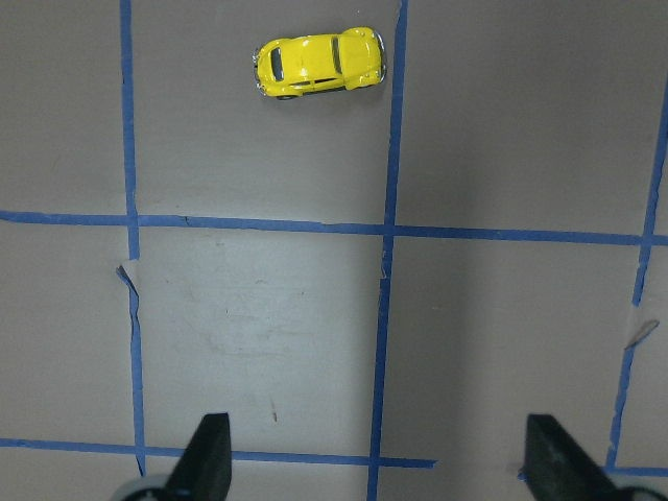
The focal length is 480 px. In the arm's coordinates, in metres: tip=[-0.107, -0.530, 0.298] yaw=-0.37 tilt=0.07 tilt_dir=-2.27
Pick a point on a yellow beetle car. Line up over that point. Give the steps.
Yellow beetle car: at (314, 63)
Where the gripper would land: (356, 259)
Error right in the image ~ -0.035 m
Error up in the image ~ 0.172 m
Image right, in the arm's axes = (cos(yaw), sin(yaw)) = (cos(-0.37), sin(-0.37)) = (0.932, -0.362)
Image up, in the arm's axes = (-sin(yaw), cos(yaw)) = (0.362, 0.932)
Move = error right * image right + error up * image up = -0.035 * (0.932, -0.362) + 0.172 * (0.362, 0.932) = (0.030, 0.173) m
Goal = tip + move = (-0.107, -0.530) + (0.030, 0.173) = (-0.077, -0.357) m
Distance to move = sqrt(0.030**2 + 0.173**2) = 0.176 m
Lined up before the move (within 0.02 m)? 0.176 >= 0.02, so no
